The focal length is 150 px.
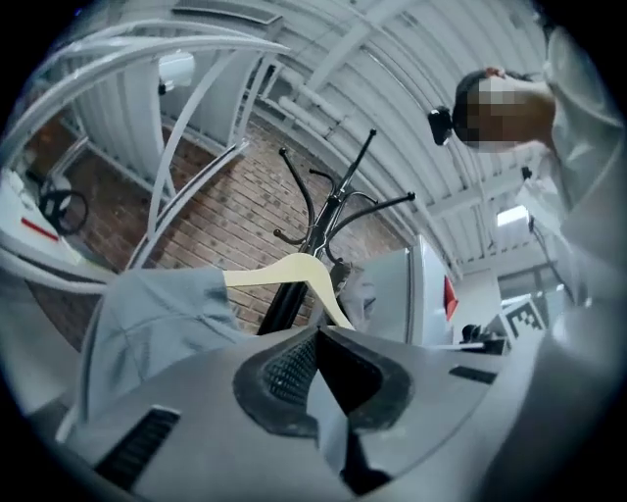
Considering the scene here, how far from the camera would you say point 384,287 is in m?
0.488

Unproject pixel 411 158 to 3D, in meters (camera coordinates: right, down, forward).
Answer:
(1.053, -1.022, 1.272)

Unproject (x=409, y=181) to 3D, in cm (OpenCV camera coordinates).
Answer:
(114.7, -85.3, 150.2)

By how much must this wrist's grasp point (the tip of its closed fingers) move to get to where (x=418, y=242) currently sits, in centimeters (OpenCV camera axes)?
(34.3, -8.7, 32.9)

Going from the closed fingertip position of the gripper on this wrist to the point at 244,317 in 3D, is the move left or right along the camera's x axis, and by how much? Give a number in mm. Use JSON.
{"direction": "left", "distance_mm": 350}

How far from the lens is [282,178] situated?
3.270ft

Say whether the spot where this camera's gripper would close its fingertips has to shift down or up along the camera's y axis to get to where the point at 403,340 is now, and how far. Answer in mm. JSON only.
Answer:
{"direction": "down", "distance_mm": 190}

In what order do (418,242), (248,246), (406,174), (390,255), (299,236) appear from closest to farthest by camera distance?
(418,242) → (390,255) → (248,246) → (299,236) → (406,174)

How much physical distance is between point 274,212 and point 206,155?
599mm

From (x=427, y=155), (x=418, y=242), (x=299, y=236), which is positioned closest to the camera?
(x=418, y=242)

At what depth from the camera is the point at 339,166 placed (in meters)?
1.334

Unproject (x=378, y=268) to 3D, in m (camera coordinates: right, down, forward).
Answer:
(0.255, 0.063, 0.561)

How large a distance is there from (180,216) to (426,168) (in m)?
2.191

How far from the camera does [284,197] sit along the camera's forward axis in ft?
3.153

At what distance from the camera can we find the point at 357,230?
50.86 inches

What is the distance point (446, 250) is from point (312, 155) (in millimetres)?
2219

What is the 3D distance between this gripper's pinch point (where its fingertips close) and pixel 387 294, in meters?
0.437

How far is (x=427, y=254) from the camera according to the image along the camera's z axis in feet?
1.428

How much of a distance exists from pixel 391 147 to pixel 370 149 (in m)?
0.440

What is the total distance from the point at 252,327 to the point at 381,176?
159.9 cm

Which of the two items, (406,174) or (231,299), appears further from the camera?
(406,174)

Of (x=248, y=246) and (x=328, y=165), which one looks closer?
(x=248, y=246)

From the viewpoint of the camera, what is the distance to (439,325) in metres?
0.372

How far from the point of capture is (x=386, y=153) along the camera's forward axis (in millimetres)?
1334

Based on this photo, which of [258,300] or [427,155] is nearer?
[258,300]

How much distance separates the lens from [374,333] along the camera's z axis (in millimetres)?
427

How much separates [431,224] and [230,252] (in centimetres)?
198.1
